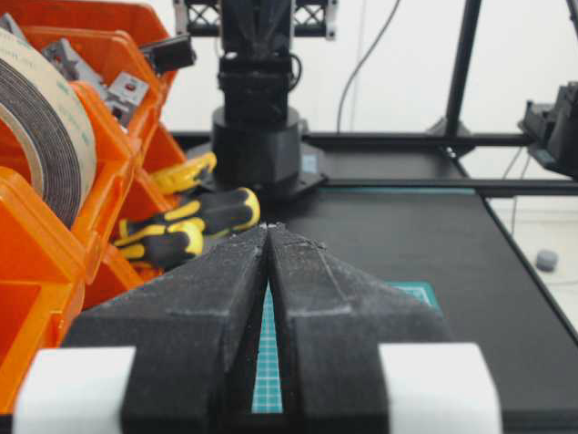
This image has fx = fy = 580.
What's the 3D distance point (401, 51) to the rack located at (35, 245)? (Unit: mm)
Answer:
Approximately 2108 millimeters
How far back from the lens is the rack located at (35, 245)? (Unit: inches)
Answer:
Approximately 8.1 inches
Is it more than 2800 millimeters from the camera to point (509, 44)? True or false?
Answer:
False
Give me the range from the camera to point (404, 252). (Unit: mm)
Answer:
Approximately 131 millimeters
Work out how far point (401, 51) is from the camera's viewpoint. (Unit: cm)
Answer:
Approximately 215.3 centimeters
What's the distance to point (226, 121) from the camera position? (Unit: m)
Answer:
Approximately 0.797 meters
